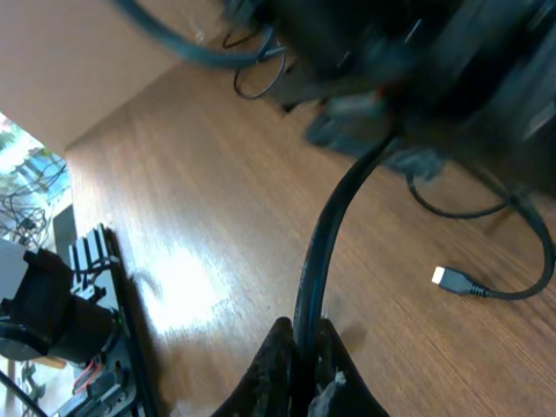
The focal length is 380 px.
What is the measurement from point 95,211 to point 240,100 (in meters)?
0.311

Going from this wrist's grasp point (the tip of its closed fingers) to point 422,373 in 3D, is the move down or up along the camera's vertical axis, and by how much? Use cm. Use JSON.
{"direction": "down", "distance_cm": 10.2}

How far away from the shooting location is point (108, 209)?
647mm

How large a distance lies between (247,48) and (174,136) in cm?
24.3

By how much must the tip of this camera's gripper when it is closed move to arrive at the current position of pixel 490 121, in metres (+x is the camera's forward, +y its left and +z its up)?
(0.009, -0.055, 0.060)

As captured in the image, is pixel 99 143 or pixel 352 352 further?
pixel 99 143

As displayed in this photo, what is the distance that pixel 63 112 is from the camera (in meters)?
0.822

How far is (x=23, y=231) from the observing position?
2521 mm

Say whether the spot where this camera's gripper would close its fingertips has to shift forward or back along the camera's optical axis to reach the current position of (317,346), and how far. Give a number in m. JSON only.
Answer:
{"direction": "back", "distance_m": 0.018}

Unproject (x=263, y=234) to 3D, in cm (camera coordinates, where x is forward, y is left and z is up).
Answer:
(46.3, 1.7, -3.2)

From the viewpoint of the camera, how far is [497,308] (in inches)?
11.91

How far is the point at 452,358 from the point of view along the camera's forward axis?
11.73 inches

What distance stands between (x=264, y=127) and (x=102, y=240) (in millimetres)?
291

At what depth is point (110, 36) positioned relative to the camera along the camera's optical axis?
2.548ft

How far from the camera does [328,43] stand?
0.374ft

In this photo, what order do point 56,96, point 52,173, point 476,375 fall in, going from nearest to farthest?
point 476,375 < point 56,96 < point 52,173

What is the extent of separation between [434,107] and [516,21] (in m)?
0.030

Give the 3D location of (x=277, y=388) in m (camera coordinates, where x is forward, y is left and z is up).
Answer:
(0.062, 0.000, -0.029)

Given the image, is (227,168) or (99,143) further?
(99,143)

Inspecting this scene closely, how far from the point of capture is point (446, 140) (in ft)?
0.370

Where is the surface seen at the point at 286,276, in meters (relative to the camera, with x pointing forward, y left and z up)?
(0.415, -0.010, -0.074)

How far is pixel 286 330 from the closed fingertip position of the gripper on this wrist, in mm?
14

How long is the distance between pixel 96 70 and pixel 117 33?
8.8cm

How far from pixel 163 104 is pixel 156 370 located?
0.534m

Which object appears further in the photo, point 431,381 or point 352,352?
point 352,352

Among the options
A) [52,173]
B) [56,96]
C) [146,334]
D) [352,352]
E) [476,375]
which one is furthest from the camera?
[52,173]

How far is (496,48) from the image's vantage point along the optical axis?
9.8 cm
